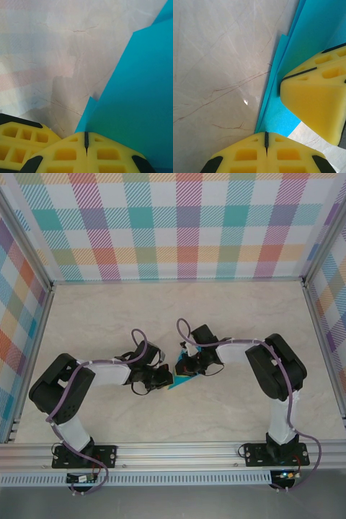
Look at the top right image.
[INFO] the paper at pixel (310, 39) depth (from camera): 9.1 cm.
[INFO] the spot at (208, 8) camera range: 5.3 cm.
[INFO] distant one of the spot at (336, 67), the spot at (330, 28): The spot at (330, 28).
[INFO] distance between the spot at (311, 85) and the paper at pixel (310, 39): 4.0 cm.
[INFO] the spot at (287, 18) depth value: 7.7 cm.
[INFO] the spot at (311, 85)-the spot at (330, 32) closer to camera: The spot at (311, 85).
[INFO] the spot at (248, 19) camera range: 6.4 cm.
